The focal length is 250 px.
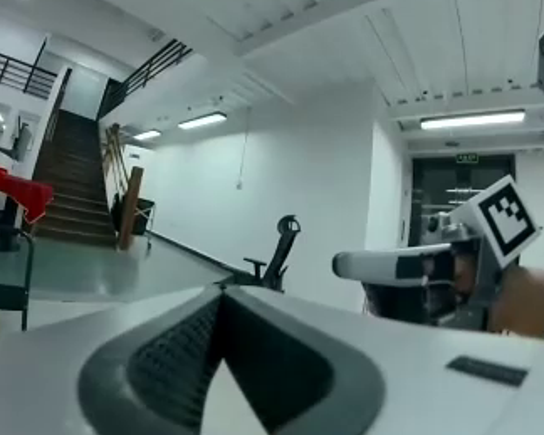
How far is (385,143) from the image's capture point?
3019mm

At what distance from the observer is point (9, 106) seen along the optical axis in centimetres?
378.4

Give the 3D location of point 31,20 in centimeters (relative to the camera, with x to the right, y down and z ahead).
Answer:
(-620.4, -493.3, 342.9)

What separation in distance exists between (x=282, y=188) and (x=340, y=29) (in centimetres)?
195.7

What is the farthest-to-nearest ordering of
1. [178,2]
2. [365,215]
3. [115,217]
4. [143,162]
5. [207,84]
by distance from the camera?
[143,162]
[115,217]
[207,84]
[365,215]
[178,2]

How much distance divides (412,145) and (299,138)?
2.512 metres

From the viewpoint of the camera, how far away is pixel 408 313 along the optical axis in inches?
9.81

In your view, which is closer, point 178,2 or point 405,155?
point 178,2

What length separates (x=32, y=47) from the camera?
395.9 centimetres

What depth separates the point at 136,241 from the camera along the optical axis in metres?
4.185

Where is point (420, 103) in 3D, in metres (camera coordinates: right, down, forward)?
(1.984, -1.374, 2.925)

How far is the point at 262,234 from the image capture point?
340.4 cm

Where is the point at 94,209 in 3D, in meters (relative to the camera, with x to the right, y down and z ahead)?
(-2.869, -0.032, 3.538)

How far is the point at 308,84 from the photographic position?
9.521 feet

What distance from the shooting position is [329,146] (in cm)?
290.3

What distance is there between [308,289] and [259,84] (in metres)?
2.619

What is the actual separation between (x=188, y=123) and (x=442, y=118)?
3543 millimetres

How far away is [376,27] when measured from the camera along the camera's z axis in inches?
70.28

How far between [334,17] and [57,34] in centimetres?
839.4

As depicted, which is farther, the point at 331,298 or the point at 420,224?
the point at 420,224

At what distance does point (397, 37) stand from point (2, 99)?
801.7 centimetres

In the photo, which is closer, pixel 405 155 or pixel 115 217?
pixel 115 217

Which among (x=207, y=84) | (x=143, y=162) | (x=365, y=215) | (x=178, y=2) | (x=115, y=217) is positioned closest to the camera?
(x=178, y=2)
